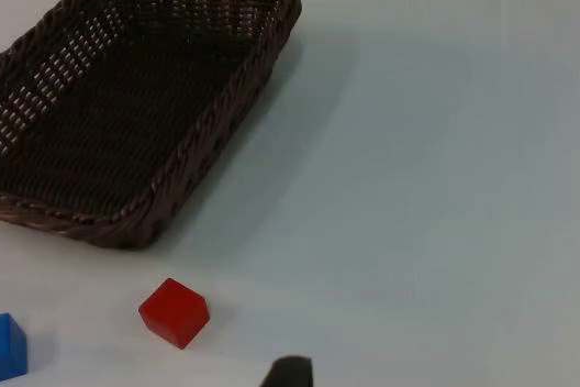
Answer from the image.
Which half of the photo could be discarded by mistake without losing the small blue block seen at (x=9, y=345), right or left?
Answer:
right
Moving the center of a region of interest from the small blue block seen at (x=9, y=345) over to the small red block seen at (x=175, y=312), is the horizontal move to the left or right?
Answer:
right
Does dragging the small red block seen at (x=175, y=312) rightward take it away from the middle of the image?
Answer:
no
